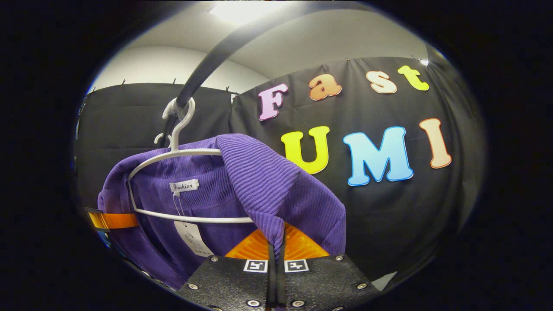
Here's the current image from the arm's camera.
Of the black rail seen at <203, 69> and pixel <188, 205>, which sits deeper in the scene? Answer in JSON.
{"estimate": "pixel <188, 205>"}

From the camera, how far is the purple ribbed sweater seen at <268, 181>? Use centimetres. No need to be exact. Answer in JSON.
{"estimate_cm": 11}

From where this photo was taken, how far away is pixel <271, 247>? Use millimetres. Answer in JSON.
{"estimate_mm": 88}

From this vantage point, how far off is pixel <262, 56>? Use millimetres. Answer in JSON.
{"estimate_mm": 2196}

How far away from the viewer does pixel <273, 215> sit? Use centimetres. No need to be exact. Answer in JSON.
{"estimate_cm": 10}

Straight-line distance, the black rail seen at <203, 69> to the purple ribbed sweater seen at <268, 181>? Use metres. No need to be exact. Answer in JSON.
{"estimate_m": 0.13}

